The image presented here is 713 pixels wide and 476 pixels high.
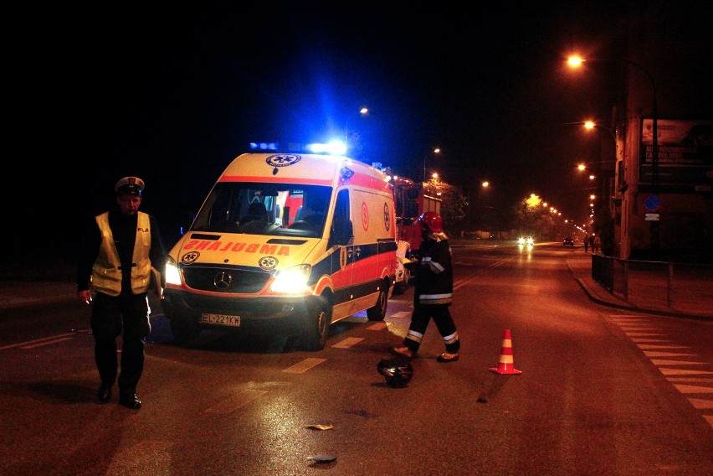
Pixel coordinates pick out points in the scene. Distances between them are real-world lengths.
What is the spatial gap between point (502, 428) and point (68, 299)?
546 inches

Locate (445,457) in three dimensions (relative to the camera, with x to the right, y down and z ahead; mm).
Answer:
(657, 1614, 5480)

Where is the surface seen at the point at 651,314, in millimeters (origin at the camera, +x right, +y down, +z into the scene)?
(6928, 1798, 17453)

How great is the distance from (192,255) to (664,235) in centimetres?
3970

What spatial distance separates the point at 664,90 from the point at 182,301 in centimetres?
4167

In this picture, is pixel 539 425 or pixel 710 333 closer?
pixel 539 425

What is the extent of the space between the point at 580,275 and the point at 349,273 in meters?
23.3

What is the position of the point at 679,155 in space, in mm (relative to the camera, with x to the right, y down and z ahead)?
(18906, -4818, 43438)

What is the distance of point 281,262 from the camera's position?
30.9 feet

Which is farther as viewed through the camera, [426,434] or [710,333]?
[710,333]

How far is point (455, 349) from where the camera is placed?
9.62m

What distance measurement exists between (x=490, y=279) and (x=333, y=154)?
1738cm

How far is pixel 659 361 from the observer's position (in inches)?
404

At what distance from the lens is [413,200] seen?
2312cm

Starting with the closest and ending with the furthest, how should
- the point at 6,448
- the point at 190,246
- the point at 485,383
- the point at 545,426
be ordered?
the point at 6,448, the point at 545,426, the point at 485,383, the point at 190,246

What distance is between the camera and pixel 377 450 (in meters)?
5.61

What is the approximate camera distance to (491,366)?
946cm

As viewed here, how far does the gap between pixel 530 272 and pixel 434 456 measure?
28.9 m

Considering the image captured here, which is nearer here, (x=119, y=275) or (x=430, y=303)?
(x=119, y=275)

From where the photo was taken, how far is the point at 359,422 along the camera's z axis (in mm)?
6430

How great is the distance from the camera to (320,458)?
5.32 metres

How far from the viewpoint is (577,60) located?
23.8 metres

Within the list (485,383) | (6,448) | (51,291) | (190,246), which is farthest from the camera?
(51,291)
